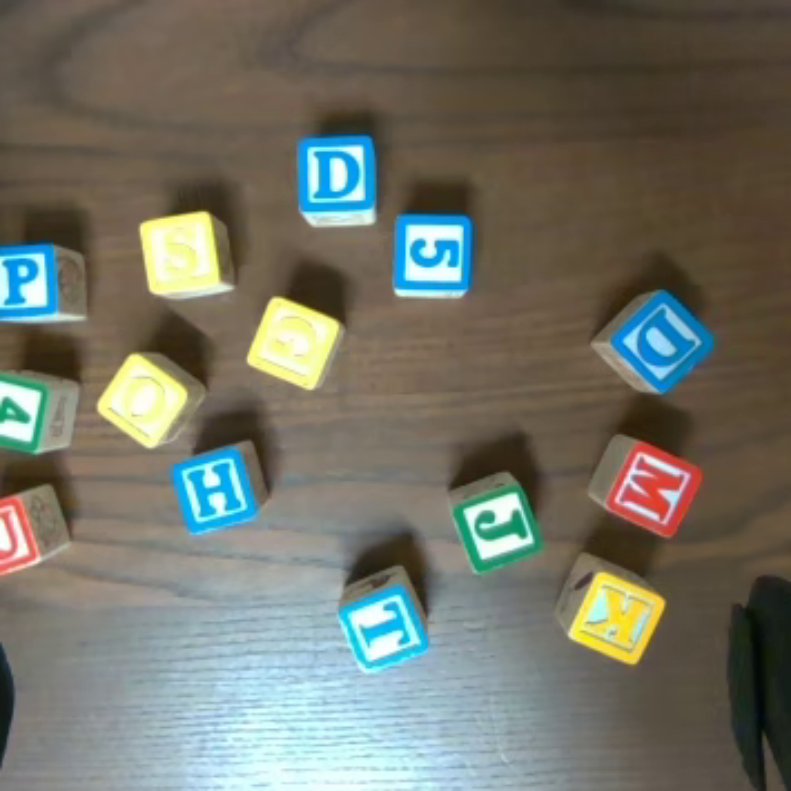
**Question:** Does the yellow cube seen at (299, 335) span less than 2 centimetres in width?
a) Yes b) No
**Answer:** b

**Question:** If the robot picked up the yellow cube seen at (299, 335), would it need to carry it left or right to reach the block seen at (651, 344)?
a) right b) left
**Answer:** a

